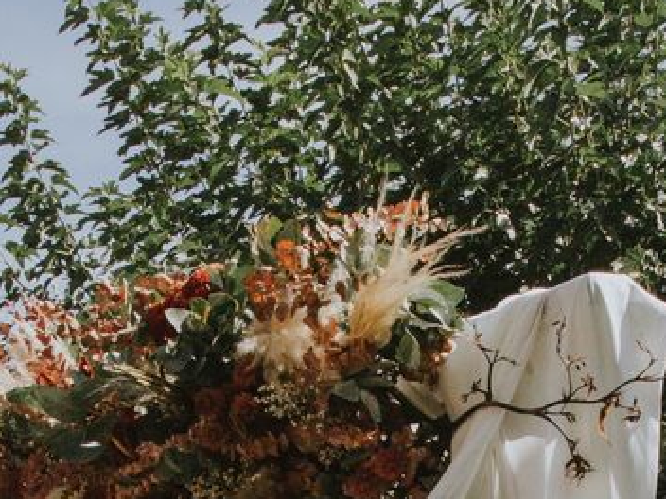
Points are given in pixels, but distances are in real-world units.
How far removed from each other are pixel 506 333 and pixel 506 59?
7.83ft

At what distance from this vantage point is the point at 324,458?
214 centimetres

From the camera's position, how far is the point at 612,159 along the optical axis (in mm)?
4198

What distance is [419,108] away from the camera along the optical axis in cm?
453

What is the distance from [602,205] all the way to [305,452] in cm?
231

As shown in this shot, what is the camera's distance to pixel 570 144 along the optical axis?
4313mm

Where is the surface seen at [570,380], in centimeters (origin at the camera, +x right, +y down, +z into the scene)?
(37, 21, 198)

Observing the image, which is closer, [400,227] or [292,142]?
[400,227]

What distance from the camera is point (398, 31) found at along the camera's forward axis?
172 inches

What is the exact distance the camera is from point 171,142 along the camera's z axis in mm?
5115

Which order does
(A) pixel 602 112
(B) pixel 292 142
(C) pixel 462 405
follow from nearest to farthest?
(C) pixel 462 405
(A) pixel 602 112
(B) pixel 292 142

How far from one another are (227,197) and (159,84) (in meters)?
0.57

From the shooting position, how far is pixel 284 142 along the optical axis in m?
4.86

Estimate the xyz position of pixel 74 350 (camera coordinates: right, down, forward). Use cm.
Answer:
(-53, 21, 257)

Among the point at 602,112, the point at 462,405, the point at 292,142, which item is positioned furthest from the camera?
the point at 292,142

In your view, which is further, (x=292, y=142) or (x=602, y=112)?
(x=292, y=142)

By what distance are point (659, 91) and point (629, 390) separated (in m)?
2.54

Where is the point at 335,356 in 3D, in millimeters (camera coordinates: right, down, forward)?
(5, 182, 2141)

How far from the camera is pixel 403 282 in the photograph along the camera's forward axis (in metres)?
2.13

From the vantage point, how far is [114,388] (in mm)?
2252

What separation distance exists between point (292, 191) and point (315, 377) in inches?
109

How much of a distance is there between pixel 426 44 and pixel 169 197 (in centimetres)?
138
